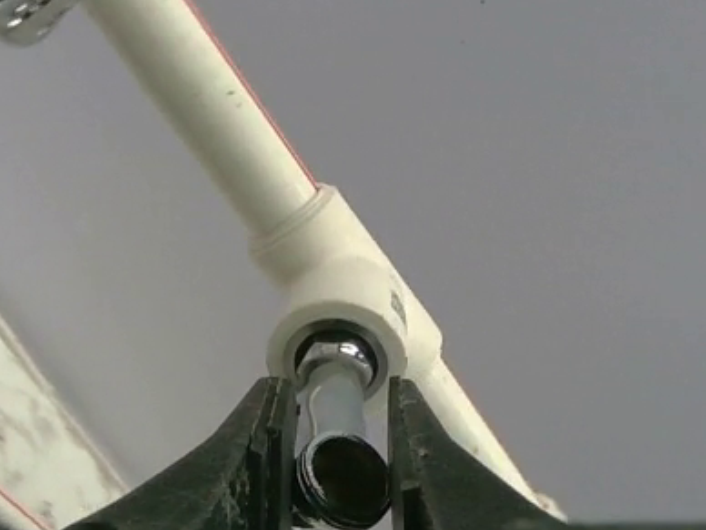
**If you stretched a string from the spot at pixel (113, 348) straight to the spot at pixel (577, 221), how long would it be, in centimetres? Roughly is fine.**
A straight line from the spot at pixel (113, 348) to the spot at pixel (577, 221) would be 41 cm long.

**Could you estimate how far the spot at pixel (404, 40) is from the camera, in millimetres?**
From the lens, the spot at pixel (404, 40) is about 536 mm away.

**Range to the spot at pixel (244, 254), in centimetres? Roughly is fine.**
The camera sees the spot at pixel (244, 254) at a depth of 60 cm.

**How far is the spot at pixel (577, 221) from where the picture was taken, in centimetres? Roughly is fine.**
From the lens, the spot at pixel (577, 221) is about 55 cm away.

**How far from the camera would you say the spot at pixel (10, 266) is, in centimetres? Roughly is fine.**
Relative to the camera, the spot at pixel (10, 266) sits at a depth of 64 cm.

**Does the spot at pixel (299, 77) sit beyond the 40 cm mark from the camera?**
yes

